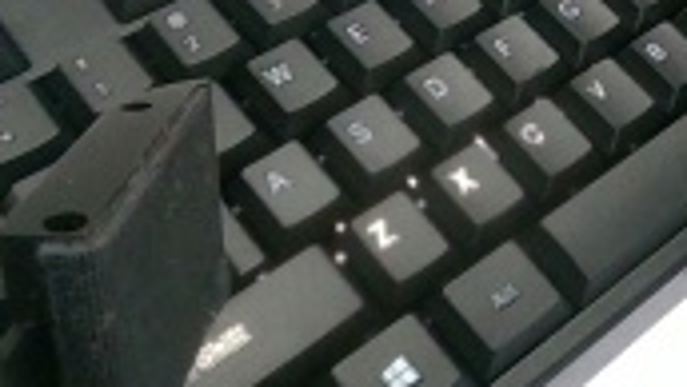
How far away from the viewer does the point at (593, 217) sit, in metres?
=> 0.158 metres
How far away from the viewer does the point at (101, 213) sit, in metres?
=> 0.081 metres
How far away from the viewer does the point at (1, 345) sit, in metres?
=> 0.078 metres
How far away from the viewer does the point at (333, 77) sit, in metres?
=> 0.167 metres
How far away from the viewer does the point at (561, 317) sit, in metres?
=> 0.150 metres
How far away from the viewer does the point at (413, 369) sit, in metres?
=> 0.140 metres
